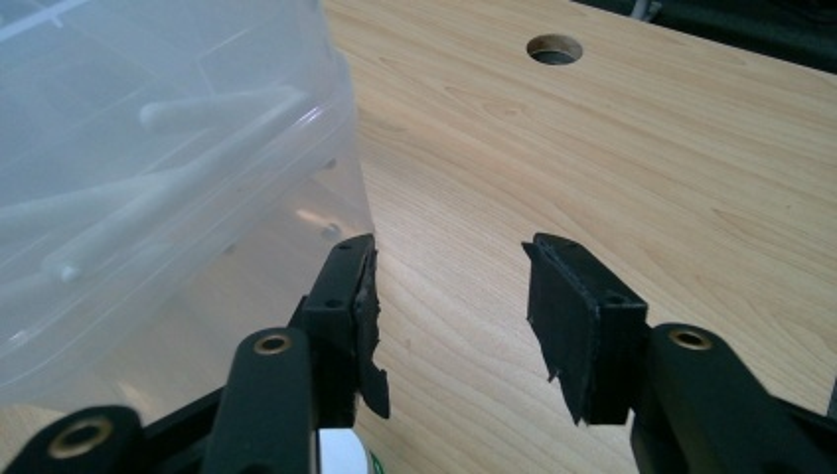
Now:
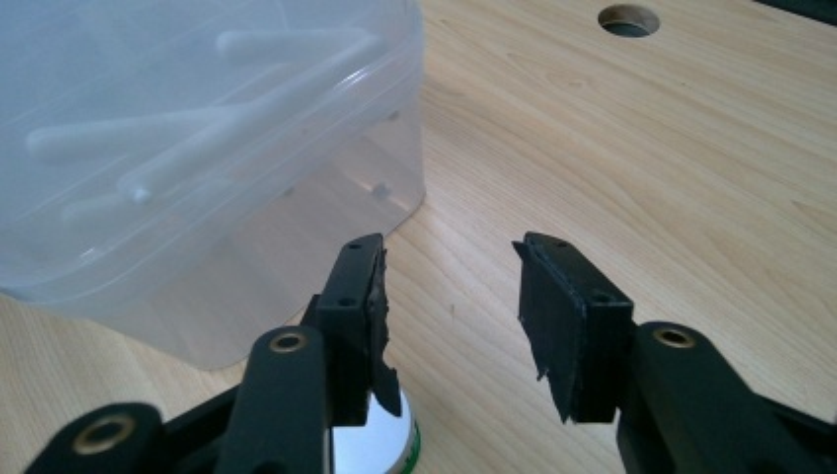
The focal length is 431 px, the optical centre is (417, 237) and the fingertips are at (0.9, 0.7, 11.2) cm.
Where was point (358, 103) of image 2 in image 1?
[293, 156]
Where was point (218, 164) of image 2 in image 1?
[152, 232]
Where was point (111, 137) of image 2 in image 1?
[32, 218]
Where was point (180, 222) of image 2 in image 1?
[116, 292]
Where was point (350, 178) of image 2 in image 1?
[294, 228]
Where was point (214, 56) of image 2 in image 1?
[138, 128]
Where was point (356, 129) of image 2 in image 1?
[294, 180]
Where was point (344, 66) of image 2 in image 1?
[275, 123]
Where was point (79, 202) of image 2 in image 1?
[1, 286]
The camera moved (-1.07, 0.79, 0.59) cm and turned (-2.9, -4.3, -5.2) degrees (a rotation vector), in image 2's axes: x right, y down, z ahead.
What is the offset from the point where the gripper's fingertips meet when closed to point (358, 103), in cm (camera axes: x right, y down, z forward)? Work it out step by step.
Match in image 1: (293, 156)
Lens distortion: small
Corrected for the turn = (293, 156) rotated by (2.9, 4.3, 5.2) degrees = (335, 125)
Shift in x = 335 - 358 = -23 px
Pixels from centre = 335 - 417 = -82 px
Depth = (focal length * move right - pixels from centre * move ahead) / shift = (431 * (-1.07) - (-82) * 0.59) / (-23) = (-461.17 - (-48.38)) / (-23) = -412.79 / (-23) = 17.9 cm
Right of the camera = (x - centre x) * depth / focal length = (358 - 417) * 17.9 / 431 = -2.5 cm
Down from the camera = (y - centre y) * depth / focal length = (103 - 237) * 17.9 / 431 = -5.6 cm
From the fingertips = (right, down, depth) - fingertips = (-2.5, -5.6, 17.9) - (0.9, 0.7, 11.2) = (-3.4, -6.3, 6.7) cm
Between the fingers? no
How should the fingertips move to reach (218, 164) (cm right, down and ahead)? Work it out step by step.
Match in image 1: (152, 232)
Lens distortion: small
Corrected for the turn = (152, 232) rotated by (2.9, 4.3, 5.2) degrees = (196, 189)
Shift in y = 189 - 164 = 25 px
Pixels from centre = 189 - 237 = -48 px
Depth = (focal length * move down - pixels from centre * move ahead) / shift = (431 * 0.79 - (-48) * 0.59) / 25 = (340.49 - (-28.32)) / 25 = 368.81 / 25 = 14.8 cm
Right of the camera = (x - centre x) * depth / focal length = (218 - 417) * 14.8 / 431 = -6.8 cm
Down from the camera = (y - centre y) * depth / focal length = (164 - 237) * 14.8 / 431 = -2.5 cm
From the fingertips = (right, down, depth) - fingertips = (-6.8, -2.5, 14.8) - (0.9, 0.7, 11.2) = (-7.7, -3.2, 3.6) cm
Between the fingers? no
